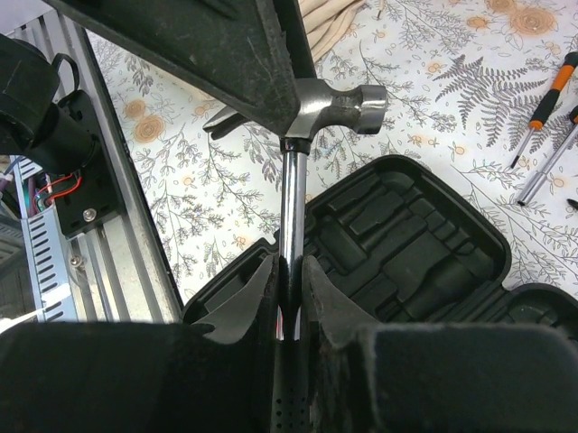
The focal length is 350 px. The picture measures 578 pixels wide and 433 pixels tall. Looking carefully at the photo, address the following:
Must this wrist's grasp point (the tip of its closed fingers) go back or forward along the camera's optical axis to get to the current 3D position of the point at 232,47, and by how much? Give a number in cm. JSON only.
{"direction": "back", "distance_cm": 4.3}

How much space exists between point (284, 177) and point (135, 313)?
0.261m

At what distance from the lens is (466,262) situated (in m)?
0.290

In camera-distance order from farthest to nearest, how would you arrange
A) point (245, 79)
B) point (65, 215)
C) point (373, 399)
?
point (65, 215) → point (245, 79) → point (373, 399)

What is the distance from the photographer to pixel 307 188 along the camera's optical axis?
0.353m

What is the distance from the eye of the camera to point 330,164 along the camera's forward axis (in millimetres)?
358

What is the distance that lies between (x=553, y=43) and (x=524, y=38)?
1.10 inches

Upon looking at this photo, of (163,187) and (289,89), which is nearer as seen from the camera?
(289,89)

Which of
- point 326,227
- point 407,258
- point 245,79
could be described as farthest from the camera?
point 326,227

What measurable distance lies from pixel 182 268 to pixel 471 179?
28.6cm

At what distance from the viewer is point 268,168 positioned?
1.210ft

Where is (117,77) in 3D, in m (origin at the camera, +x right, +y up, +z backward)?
(-0.229, 0.188, -0.459)

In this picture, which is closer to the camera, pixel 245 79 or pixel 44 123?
pixel 245 79

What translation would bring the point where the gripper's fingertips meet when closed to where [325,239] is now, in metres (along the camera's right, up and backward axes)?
(0.030, 0.002, -0.164)

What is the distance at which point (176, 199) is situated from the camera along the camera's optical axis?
37.3cm

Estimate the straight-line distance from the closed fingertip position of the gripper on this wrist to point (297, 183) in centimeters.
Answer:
3.4

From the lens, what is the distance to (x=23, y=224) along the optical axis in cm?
39.3

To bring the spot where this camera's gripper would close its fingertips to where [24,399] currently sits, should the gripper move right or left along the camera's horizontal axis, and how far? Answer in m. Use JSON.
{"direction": "left", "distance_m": 0.022}

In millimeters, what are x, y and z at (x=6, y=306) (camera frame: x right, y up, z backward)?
(-290, -87, -355)

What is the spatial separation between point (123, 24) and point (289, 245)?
0.092 m

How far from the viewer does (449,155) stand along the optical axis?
34.0 centimetres

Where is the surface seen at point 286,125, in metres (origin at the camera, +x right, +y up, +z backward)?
(-0.002, 0.032, -0.118)

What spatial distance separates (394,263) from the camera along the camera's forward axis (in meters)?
0.291

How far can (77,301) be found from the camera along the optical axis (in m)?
0.347

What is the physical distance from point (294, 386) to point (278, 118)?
10.5 centimetres

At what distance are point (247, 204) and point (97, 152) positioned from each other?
192mm

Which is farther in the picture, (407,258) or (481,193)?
(481,193)
